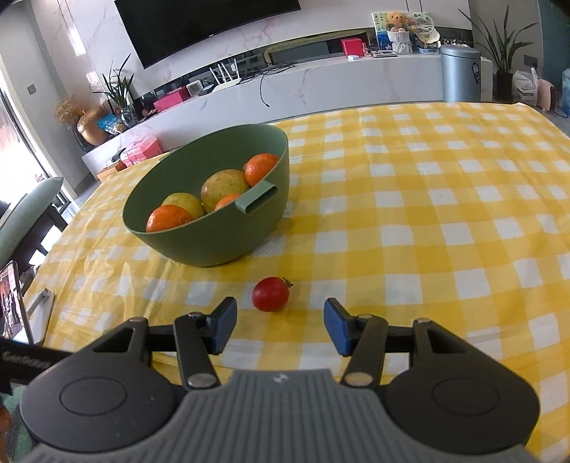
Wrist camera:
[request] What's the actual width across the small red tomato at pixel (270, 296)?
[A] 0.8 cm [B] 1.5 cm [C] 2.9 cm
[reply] C
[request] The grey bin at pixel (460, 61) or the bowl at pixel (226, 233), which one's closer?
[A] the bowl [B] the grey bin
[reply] A
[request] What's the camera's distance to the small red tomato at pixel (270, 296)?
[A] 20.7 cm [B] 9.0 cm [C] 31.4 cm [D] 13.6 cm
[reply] A
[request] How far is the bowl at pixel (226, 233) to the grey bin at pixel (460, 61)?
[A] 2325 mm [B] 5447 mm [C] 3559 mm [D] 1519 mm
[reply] D
